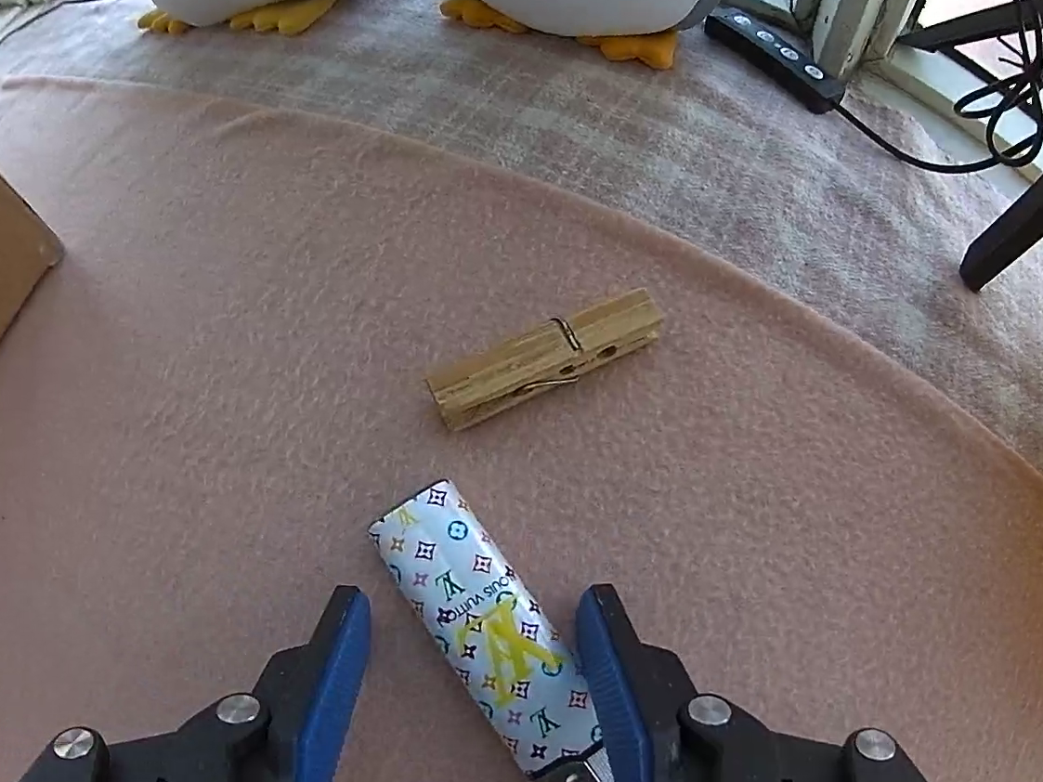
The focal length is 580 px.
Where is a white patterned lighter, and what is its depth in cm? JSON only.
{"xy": [517, 669], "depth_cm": 11.3}
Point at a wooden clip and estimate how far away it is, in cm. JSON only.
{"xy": [559, 350], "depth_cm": 13.2}
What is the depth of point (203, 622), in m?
0.131
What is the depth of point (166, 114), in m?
0.202
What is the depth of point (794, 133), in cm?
16.9
